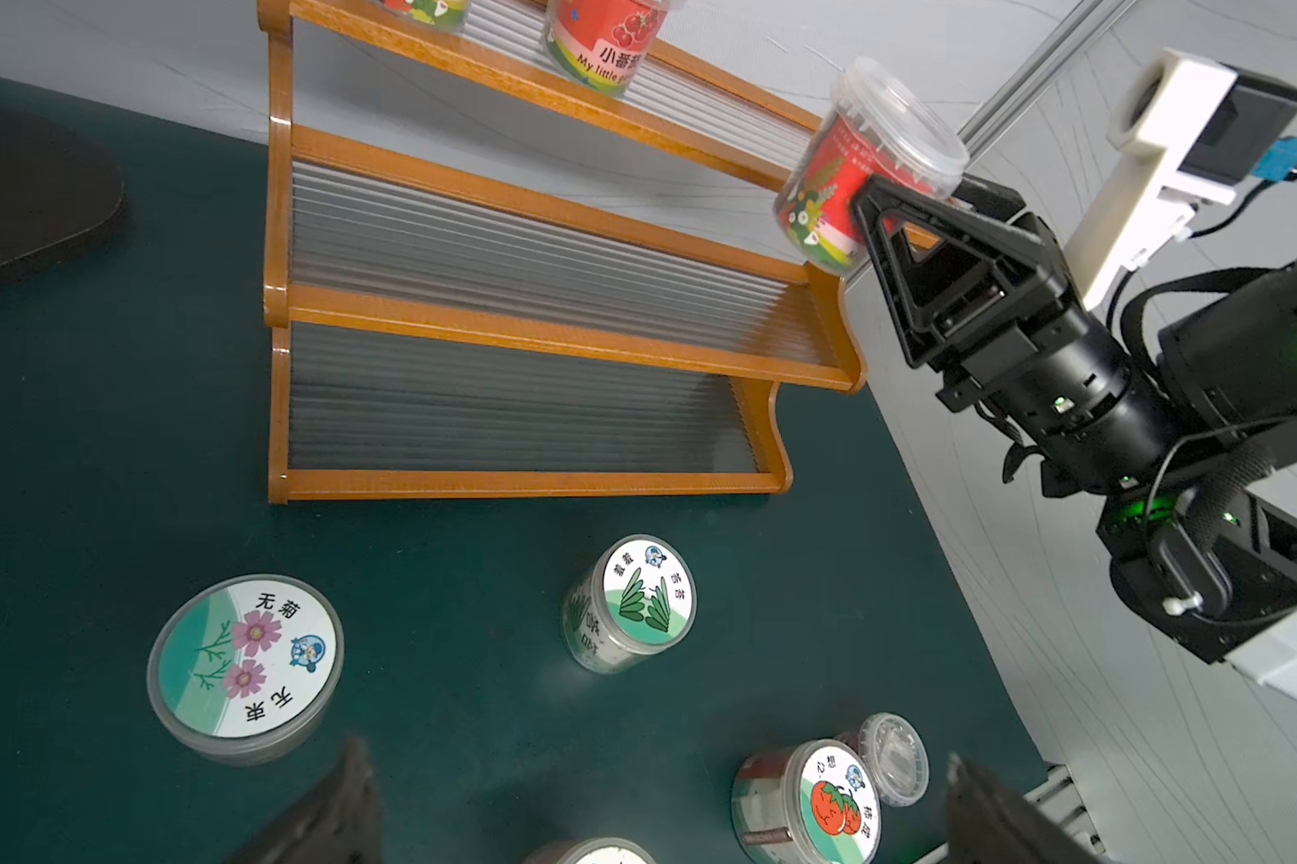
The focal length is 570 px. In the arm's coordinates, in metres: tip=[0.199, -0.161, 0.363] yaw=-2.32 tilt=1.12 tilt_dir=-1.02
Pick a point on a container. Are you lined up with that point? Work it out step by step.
Container: at (246, 660)
Where the gripper would land if lowered vertically: (391, 848)
Offset right in the picture ≈ -0.099 m
Offset up in the picture ≈ 0.074 m
Picture right, in the arm's axes = (cos(yaw), sin(yaw)) = (cos(-2.32), sin(-2.32)) = (-0.681, -0.732)
Picture up, in the arm's axes = (-sin(yaw), cos(yaw)) = (0.732, -0.681)
Move = offset right × picture right + offset up × picture up = -0.099 × (-0.681, -0.732) + 0.074 × (0.732, -0.681) = (0.122, 0.022) m
Goal = tip + move = (0.199, -0.161) + (0.122, 0.022) = (0.321, -0.139) m
Distance to move = √(0.122² + 0.022²) = 0.124 m
Lined up (within 0.02 m)? 0.124 ≥ 0.02, so no
